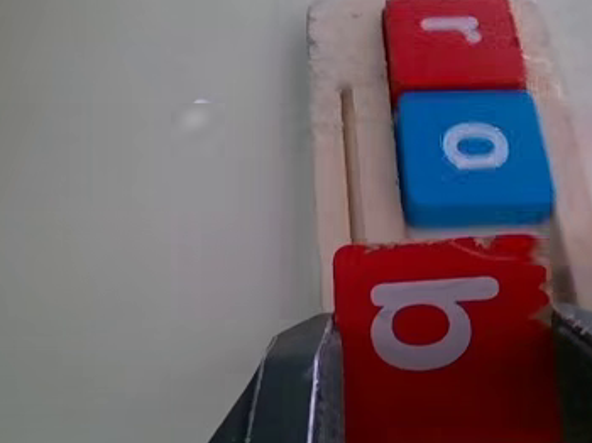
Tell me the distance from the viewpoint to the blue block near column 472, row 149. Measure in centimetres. It's roughly 14.5 centimetres from the lens.
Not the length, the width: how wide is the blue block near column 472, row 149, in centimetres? Approximately 3.2 centimetres.
